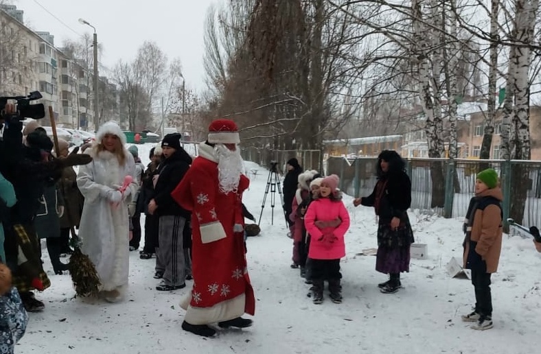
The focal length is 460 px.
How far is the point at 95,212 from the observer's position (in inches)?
188

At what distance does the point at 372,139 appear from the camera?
1833 inches

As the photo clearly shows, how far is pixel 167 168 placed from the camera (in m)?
5.51

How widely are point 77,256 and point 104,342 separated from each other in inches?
40.7

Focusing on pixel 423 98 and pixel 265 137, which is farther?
pixel 265 137

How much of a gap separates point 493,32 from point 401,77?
5556mm

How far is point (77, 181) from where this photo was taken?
4.74 metres

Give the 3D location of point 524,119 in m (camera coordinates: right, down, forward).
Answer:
(5.18, -1.18, 9.45)

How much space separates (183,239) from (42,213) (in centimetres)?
157

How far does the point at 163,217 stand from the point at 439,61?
33.5 feet

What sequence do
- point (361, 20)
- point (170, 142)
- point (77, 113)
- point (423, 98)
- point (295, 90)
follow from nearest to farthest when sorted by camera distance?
1. point (170, 142)
2. point (361, 20)
3. point (423, 98)
4. point (295, 90)
5. point (77, 113)

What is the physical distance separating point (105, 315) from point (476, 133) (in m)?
52.6

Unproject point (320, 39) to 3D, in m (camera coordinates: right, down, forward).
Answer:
(1.03, -2.81, 9.48)

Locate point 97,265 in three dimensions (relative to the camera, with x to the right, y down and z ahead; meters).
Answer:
(-1.77, 0.90, 4.75)

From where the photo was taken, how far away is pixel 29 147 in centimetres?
451

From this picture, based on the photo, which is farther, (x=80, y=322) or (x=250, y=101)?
(x=250, y=101)

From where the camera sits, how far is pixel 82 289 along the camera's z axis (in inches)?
178

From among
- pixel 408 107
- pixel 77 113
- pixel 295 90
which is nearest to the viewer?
pixel 295 90

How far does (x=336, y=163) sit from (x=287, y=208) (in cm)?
936

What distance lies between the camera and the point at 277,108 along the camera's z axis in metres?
22.0

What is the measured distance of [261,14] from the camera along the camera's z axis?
591 centimetres

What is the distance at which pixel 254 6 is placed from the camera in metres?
6.00

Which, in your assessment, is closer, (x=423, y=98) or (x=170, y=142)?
(x=170, y=142)
